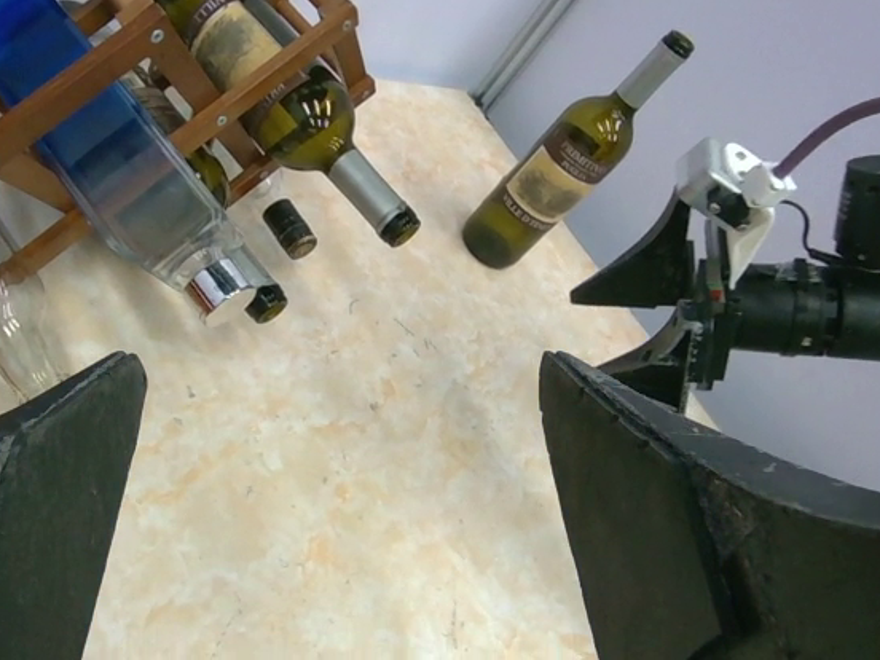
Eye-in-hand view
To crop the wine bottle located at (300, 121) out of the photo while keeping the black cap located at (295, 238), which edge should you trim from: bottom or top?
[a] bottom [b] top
[b] top
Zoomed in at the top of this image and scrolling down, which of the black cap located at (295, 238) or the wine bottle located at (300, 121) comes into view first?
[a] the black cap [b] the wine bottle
[b] the wine bottle
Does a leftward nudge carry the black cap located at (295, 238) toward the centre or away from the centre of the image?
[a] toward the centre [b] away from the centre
[b] away from the centre
